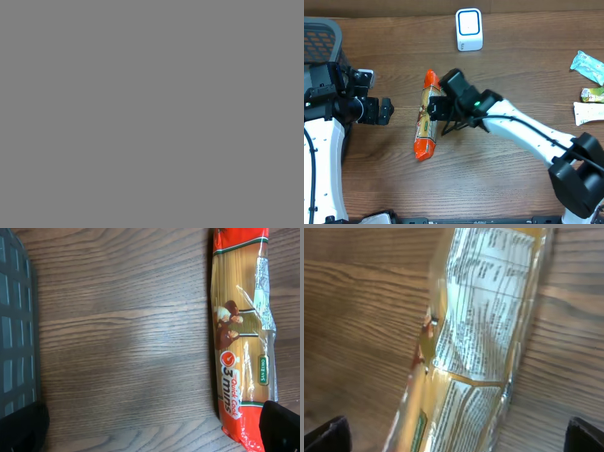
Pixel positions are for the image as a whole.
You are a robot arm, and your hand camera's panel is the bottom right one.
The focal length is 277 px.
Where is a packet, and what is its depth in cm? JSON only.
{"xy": [476, 349], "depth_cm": 15.0}
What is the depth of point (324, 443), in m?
0.077
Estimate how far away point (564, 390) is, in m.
0.174
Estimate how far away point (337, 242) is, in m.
0.270
